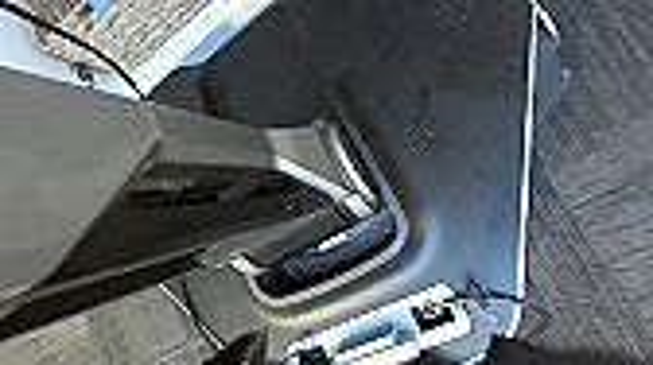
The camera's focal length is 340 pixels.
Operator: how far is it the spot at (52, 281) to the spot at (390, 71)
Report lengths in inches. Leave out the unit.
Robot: 15.3
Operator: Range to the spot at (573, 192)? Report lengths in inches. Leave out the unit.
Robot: 23.0
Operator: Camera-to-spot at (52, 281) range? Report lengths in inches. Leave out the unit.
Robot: 4.2
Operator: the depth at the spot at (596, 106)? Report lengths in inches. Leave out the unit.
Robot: 22.5
